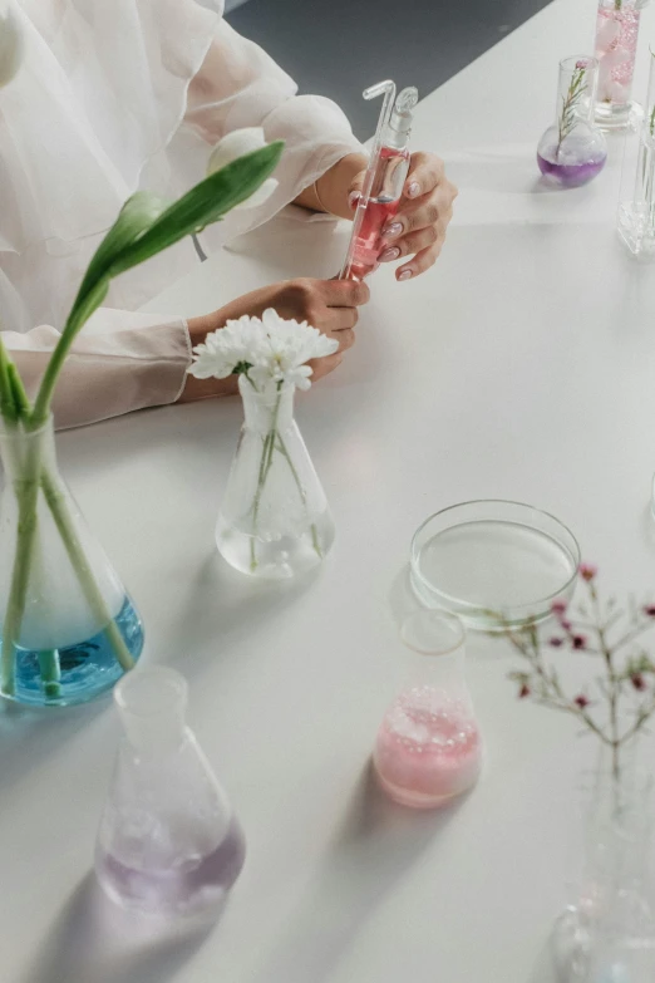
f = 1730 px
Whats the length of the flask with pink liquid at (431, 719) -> 0.107 m.
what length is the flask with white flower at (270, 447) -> 0.162 m.
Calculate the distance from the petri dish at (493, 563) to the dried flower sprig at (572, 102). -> 0.573 m.
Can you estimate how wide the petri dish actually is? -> 0.105 m.
